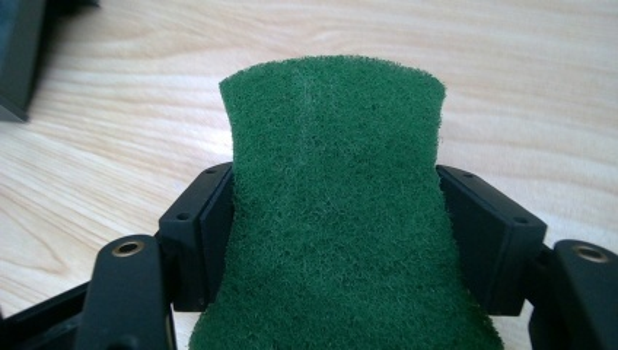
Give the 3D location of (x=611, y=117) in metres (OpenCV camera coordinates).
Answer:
(0.137, -0.026, 0.141)

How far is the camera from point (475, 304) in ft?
0.264

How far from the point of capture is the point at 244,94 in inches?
3.75

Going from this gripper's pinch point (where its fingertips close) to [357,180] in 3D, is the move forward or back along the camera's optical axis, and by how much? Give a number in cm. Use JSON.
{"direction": "back", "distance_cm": 2.8}

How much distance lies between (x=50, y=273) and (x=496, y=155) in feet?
0.637

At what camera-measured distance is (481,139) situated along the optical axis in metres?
0.142

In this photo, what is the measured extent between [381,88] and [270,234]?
5.2 centimetres

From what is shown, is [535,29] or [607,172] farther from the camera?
[535,29]

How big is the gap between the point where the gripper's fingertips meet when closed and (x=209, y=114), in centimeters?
8.2

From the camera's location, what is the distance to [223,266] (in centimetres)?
8.3

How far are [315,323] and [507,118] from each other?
0.130 metres

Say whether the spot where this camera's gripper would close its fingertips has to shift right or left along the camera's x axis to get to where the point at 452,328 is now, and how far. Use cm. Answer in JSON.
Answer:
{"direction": "right", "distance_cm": 2.6}

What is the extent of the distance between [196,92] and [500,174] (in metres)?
0.149

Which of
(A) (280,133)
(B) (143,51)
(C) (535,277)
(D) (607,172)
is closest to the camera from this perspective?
(C) (535,277)

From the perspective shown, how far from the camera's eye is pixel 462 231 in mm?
82

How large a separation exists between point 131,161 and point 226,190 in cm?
8.7

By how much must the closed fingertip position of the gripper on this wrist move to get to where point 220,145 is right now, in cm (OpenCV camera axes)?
(-5.0, -2.3, 3.6)

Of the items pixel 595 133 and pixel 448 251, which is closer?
pixel 448 251

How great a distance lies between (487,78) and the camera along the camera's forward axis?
0.155 metres

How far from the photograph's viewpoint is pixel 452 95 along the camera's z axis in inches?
6.01

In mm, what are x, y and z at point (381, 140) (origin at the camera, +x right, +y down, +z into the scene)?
(20, -10, 87)

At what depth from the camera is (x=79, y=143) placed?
15.5 centimetres

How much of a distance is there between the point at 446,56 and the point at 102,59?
189mm

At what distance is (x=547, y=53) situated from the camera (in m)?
0.159

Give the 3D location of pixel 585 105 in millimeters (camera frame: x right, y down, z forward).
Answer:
(128, -32, 145)

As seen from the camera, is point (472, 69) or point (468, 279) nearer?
point (468, 279)

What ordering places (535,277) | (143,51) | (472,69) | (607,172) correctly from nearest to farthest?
(535,277)
(607,172)
(472,69)
(143,51)
